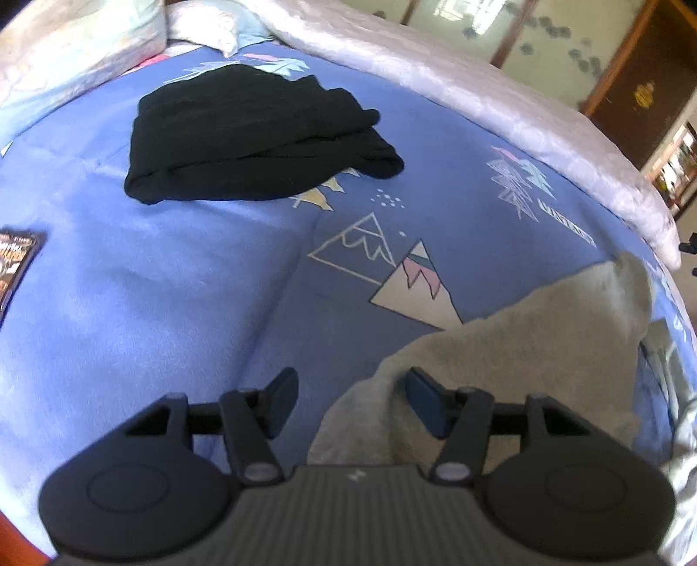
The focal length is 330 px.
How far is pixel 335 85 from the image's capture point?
0.522 m

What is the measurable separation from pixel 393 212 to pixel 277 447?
0.836ft

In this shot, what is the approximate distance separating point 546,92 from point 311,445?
90.20 inches

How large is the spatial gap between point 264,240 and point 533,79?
7.085ft

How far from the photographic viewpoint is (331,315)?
9.03 inches

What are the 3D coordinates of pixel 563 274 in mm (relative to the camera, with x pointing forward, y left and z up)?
(394, -293, 36)

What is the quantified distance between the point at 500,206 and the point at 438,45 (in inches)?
40.35

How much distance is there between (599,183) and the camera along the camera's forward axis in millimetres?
676

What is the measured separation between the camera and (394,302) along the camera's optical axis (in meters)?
0.257

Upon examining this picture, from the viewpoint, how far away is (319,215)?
0.945 feet

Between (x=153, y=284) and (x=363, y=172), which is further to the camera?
(x=363, y=172)

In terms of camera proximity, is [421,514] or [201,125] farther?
[201,125]

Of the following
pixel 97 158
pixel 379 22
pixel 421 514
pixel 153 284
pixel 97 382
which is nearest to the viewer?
pixel 421 514

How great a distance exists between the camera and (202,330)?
18.8 centimetres

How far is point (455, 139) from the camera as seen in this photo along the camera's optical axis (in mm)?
538

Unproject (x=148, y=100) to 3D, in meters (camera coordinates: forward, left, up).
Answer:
(0.261, 0.238, 0.227)

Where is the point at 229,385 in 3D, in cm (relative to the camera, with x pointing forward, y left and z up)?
(17.4, 7.4, -5.0)

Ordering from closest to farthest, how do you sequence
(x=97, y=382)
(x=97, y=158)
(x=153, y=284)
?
(x=97, y=382)
(x=153, y=284)
(x=97, y=158)

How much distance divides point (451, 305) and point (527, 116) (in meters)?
0.734

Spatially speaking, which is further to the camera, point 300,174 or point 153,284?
point 300,174

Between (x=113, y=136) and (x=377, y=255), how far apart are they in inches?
13.33

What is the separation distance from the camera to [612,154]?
0.842 meters

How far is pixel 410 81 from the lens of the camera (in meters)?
0.645
